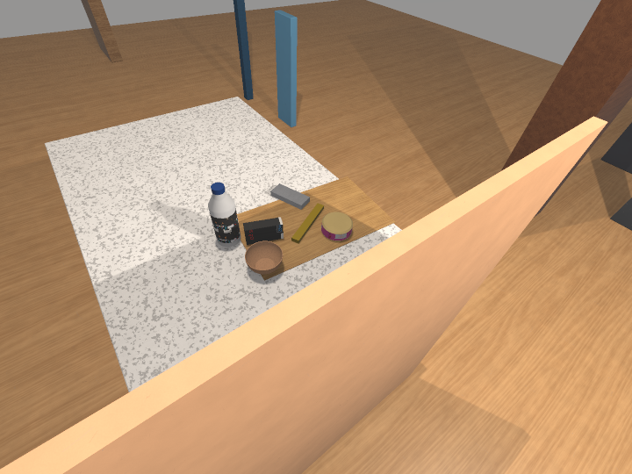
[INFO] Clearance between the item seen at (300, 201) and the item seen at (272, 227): 10.3 centimeters
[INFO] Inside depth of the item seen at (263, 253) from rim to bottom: 4.1 centimeters
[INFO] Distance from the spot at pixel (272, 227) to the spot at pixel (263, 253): 6.9 centimeters
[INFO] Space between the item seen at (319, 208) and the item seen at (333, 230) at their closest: 2.6 centimeters
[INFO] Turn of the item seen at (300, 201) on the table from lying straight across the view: 32 degrees
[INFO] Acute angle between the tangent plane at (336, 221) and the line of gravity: 90 degrees
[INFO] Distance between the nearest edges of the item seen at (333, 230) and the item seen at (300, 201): 8.4 centimeters
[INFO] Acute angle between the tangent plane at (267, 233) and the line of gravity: 0 degrees
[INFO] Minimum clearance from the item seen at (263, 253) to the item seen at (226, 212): 6.2 centimeters
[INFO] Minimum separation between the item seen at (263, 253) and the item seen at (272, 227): 3.5 centimeters
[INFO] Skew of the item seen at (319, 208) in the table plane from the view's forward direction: 23 degrees
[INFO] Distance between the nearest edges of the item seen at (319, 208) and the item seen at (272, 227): 2.3 centimeters
